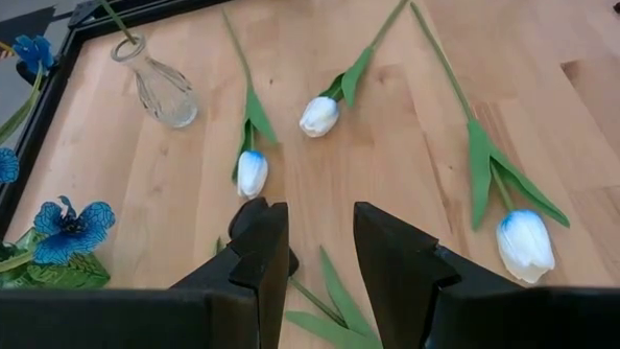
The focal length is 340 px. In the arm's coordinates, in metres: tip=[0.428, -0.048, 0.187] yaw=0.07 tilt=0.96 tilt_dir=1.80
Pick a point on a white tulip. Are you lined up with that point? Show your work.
White tulip: pixel (523, 240)
Spot straight below the gripper: (357, 321)
Offset right in the picture ≈ 0.123 m
Offset up in the picture ≈ 0.042 m
Picture right, in the arm's axes = (cos(yaw), sin(yaw)) = (cos(0.07), sin(0.07)) = (0.998, 0.070)
Picture up, in the arm's axes = (-sin(yaw), cos(yaw)) = (-0.070, 0.998)
Move = offset right × picture right + offset up × picture up = 0.123 × (0.998, 0.070) + 0.042 × (-0.070, 0.998) = (0.120, 0.051) m
Target = tip + move = (0.428, -0.048) + (0.120, 0.051) = (0.548, 0.003) m
Distance to move = √(0.120² + 0.051²) = 0.130 m
Lined up (within 0.02 m)? 0.130 ≥ 0.02, so no
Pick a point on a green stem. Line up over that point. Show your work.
Green stem: pixel (398, 8)
Spot straight below the gripper: (357, 321)
Offset right in the picture ≈ 0.095 m
Offset up in the picture ≈ 0.362 m
Picture right, in the arm's axes = (cos(yaw), sin(yaw)) = (cos(0.07), sin(0.07)) = (0.998, 0.070)
Picture up, in the arm's axes = (-sin(yaw), cos(yaw)) = (-0.070, 0.998)
Move = offset right × picture right + offset up × picture up = 0.095 × (0.998, 0.070) + 0.362 × (-0.070, 0.998) = (0.069, 0.368) m
Target = tip + move = (0.428, -0.048) + (0.069, 0.368) = (0.497, 0.320) m
Distance to move = √(0.069² + 0.368²) = 0.374 m
Lined up to begin with (within 0.02 m)? 0.374 ≥ 0.02, so no
